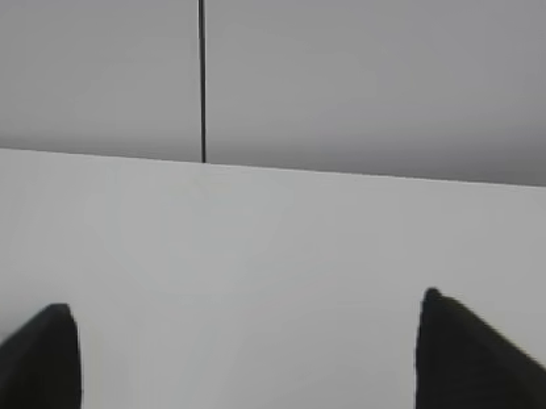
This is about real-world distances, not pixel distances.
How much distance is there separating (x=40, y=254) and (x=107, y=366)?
130mm

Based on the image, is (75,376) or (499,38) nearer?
(75,376)

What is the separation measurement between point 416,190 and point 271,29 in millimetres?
198

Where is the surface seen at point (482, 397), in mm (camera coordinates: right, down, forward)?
(30, 27, 93)

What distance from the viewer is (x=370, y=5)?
550 mm

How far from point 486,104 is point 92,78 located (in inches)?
14.48

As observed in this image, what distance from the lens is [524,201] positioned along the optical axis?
0.598 meters

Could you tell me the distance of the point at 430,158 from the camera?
0.651 meters

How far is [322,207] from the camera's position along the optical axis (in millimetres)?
579

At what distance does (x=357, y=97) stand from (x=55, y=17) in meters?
0.278

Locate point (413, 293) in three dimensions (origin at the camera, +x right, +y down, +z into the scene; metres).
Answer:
(0.108, 0.069, 0.501)

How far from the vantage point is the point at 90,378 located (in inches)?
16.79

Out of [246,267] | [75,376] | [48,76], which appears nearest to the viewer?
[75,376]

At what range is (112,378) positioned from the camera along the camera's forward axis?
16.83 inches

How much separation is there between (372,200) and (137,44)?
254mm

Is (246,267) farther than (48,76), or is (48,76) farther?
(48,76)

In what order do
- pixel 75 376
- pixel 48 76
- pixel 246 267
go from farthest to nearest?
pixel 48 76, pixel 246 267, pixel 75 376

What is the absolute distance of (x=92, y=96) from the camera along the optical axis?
0.607 m

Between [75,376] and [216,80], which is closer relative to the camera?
[75,376]

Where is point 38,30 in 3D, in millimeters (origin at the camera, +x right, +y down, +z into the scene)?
(-206, -153, 566)

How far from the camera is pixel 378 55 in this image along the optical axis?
0.579 meters

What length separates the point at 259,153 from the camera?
64.5cm

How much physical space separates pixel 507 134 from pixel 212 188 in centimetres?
29.1
